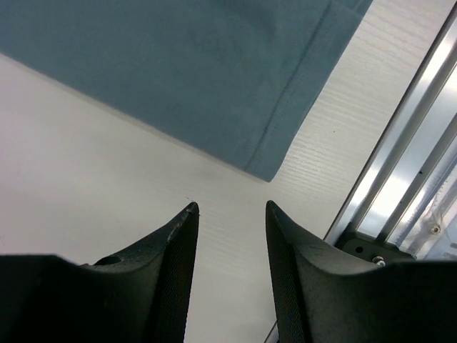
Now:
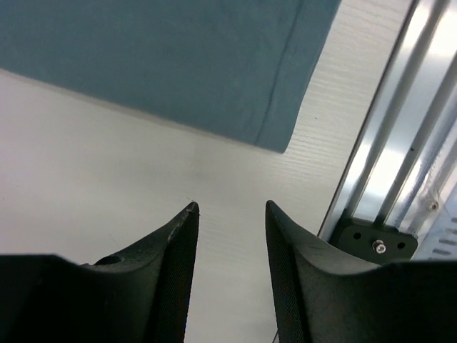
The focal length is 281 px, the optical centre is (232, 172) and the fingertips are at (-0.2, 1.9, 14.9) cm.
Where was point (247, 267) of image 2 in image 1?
[247, 268]
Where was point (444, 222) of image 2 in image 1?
[444, 246]
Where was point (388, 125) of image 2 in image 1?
[401, 147]
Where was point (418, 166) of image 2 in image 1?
[425, 188]
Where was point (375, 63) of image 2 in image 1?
[397, 85]
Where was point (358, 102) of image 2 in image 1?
[376, 120]
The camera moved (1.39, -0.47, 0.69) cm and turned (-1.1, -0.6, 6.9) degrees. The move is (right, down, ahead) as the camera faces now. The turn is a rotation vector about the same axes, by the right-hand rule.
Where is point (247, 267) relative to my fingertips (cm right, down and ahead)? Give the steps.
Same point in image 1: (247, 268)
Lens distortion: small
With the camera's turn undone = (247, 268) rotated by (1.1, 0.6, -6.9) degrees = (261, 259)
Parallax in x = 261 - 247 = 14 px
Pixels from centre = 261 - 232 = 29 px
Depth = (focal length * move right - pixels from centre * move ahead) / parallax = (281 * 1.39 - 29 * 0.69) / 14 = (390.59 - 20.01) / 14 = 370.58 / 14 = 26.5 cm
Right of the camera = (x - centre x) * depth / focal length = (247 - 232) * 26.5 / 281 = 1.4 cm
Down from the camera = (y - centre y) * depth / focal length = (267 - 172) * 26.5 / 281 = 9.0 cm
Offset = (right, down, depth) - fingertips = (1.4, 9.0, 26.5) - (-0.2, 1.9, 14.9) = (1.6, 7.1, 11.6) cm
Between the fingers? no
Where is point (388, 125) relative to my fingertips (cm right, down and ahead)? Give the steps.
Same point in image 1: (401, 147)
Lens distortion: small
With the camera's turn undone = (401, 147) rotated by (1.1, 0.6, -6.9) degrees = (401, 121)
Parallax in x = 401 - 388 = 13 px
Pixels from centre = 401 - 232 = 169 px
Depth = (focal length * move right - pixels from centre * move ahead) / parallax = (281 * 1.39 - 169 * 0.69) / 13 = (390.59 - 116.61) / 13 = 273.98 / 13 = 21.1 cm
Right of the camera = (x - centre x) * depth / focal length = (388 - 232) * 21.1 / 281 = 11.7 cm
Down from the camera = (y - centre y) * depth / focal length = (125 - 172) * 21.1 / 281 = -3.5 cm
Offset = (right, down, depth) - fingertips = (11.7, -3.5, 21.1) - (-0.2, 1.9, 14.9) = (11.9, -5.4, 6.2) cm
Between the fingers? no
